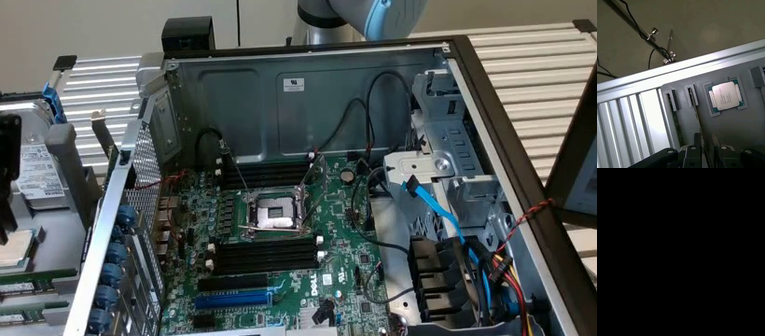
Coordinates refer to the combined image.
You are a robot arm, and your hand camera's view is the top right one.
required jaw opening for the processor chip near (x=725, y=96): 3.7 centimeters
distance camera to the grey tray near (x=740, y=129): 23.5 centimeters
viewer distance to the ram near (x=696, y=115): 21.9 centimeters
